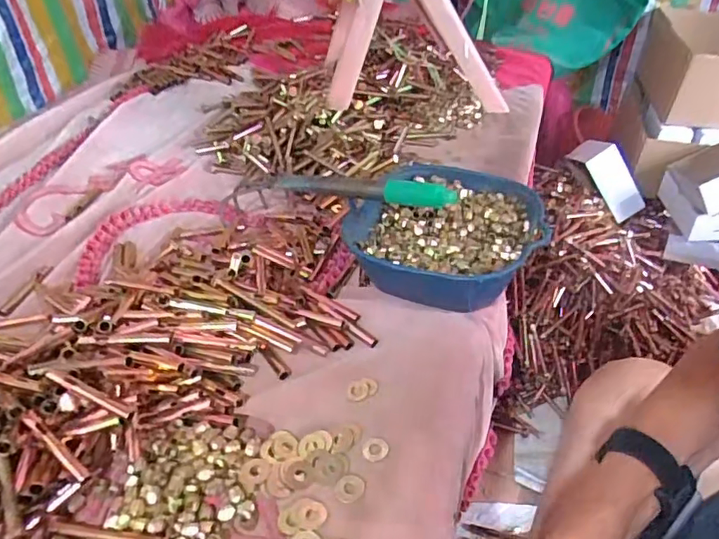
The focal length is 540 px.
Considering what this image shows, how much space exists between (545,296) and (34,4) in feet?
3.683

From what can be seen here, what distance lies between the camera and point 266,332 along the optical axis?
0.589m

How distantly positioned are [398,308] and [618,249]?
667 millimetres

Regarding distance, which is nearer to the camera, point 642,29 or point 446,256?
point 446,256

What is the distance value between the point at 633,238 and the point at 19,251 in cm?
109.2

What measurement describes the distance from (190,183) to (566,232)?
0.710 metres

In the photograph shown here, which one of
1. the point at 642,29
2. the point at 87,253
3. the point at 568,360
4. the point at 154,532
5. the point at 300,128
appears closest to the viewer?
the point at 154,532

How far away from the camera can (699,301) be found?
1230 millimetres

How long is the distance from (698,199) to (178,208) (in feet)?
3.251

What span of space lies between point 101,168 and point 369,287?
547mm

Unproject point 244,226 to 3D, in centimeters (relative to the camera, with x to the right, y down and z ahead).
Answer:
(-15.7, -5.9, 78.8)

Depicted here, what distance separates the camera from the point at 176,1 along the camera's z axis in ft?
4.595

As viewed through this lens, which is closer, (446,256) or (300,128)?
(446,256)

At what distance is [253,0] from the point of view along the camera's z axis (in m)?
1.419

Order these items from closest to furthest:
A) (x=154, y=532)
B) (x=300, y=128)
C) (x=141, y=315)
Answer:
(x=154, y=532) → (x=141, y=315) → (x=300, y=128)

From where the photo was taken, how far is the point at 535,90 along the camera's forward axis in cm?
114.0

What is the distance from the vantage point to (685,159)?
3.830ft

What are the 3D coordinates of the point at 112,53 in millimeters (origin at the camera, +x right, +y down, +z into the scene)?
(-526, -464, 1261)

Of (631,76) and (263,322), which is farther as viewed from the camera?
(631,76)

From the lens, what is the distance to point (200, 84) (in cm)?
121.1

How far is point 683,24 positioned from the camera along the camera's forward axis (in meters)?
1.302

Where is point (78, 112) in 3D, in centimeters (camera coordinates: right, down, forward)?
(-52.6, -29.5, 111.1)

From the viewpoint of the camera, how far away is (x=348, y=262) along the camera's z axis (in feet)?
2.302
